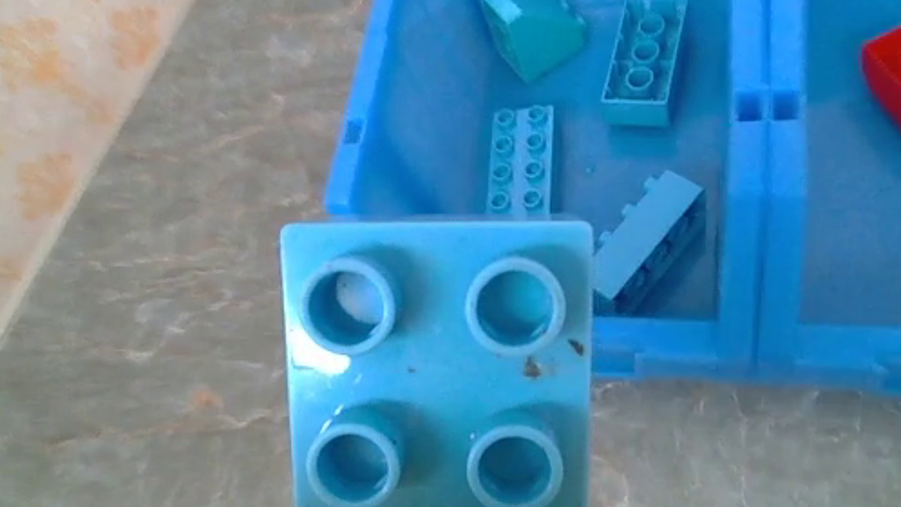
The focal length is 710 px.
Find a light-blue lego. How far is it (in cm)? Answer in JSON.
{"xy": [521, 133], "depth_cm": 35.5}
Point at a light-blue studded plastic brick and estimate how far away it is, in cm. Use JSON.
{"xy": [438, 334], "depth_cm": 7.2}
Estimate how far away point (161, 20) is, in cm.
59.0
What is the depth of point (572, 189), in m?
0.35
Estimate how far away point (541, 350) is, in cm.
7.1
